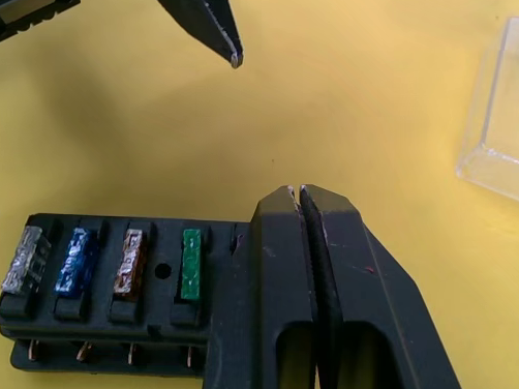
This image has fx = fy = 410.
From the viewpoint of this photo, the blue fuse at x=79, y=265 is 119 mm away.
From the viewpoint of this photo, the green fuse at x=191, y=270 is 122 mm away.
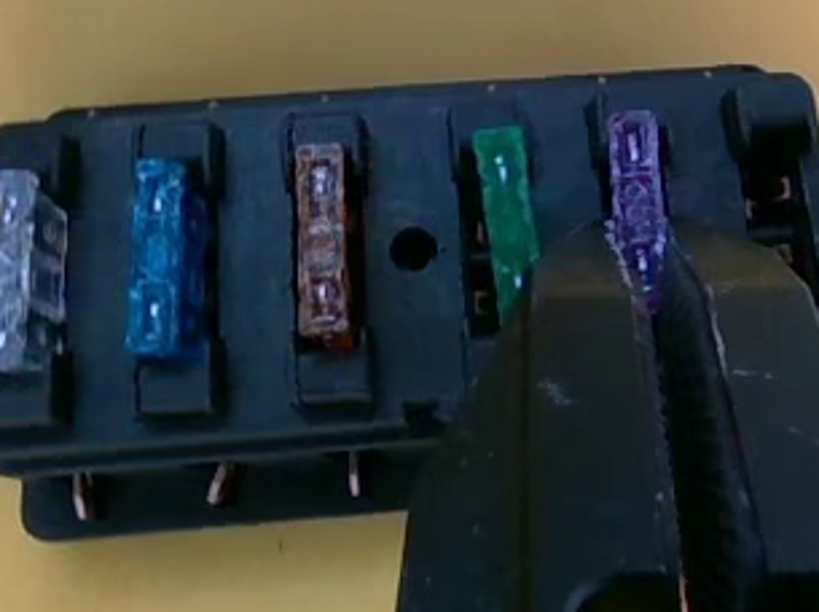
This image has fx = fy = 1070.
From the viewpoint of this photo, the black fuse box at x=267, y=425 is 111 mm away.
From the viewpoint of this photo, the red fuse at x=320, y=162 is 117 mm away.
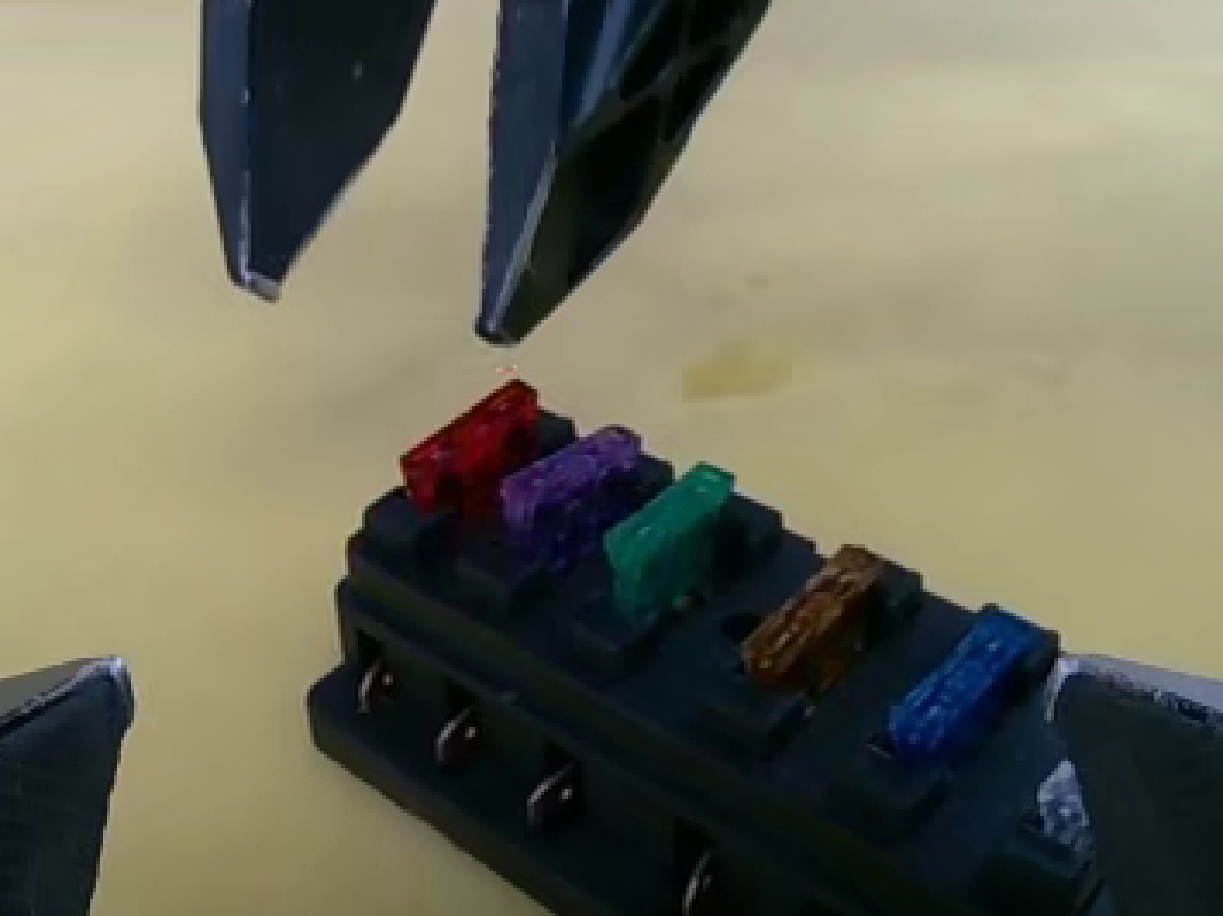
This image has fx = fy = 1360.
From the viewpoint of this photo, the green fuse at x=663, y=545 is 149 mm away.
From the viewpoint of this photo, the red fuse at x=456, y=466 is 162 mm away.
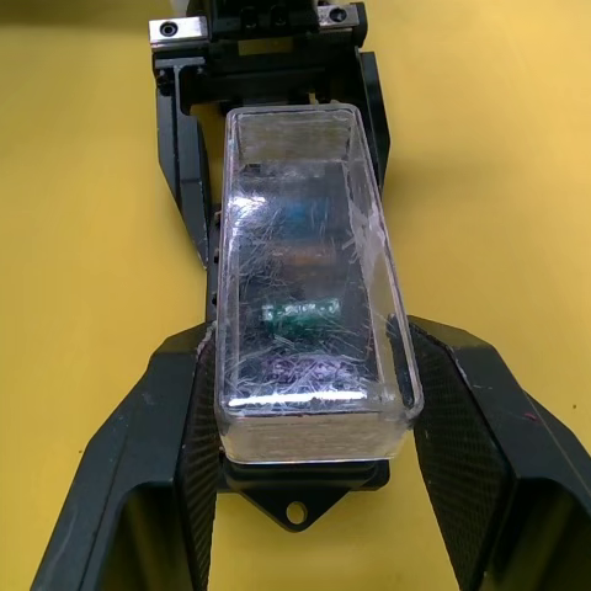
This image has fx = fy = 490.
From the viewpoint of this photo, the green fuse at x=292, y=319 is 95 mm away.
